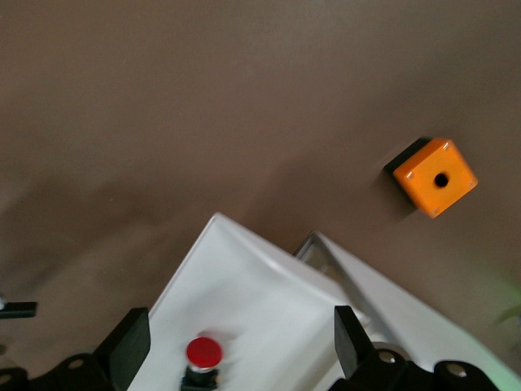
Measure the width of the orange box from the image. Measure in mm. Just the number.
82

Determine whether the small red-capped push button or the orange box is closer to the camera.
small red-capped push button

